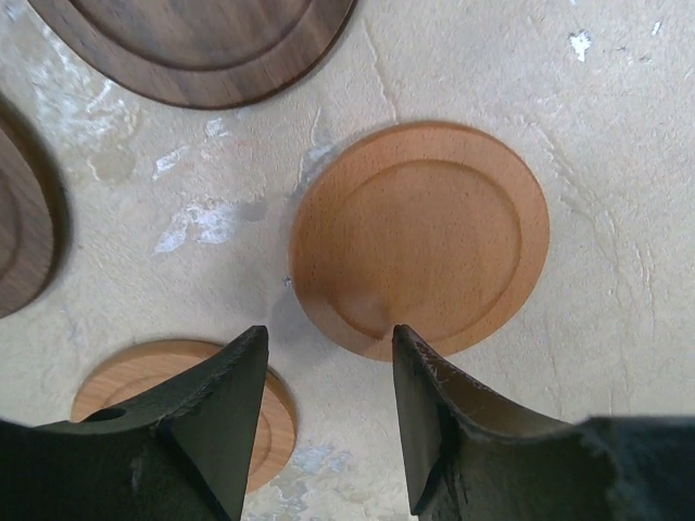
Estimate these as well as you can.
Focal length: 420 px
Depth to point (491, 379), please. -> 18.3 centimeters.
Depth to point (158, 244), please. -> 14.2 centimeters.
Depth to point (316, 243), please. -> 14.0 centimeters.
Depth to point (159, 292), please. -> 15.1 centimeters.
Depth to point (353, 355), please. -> 17.1 centimeters.
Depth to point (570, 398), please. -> 19.2 centimeters.
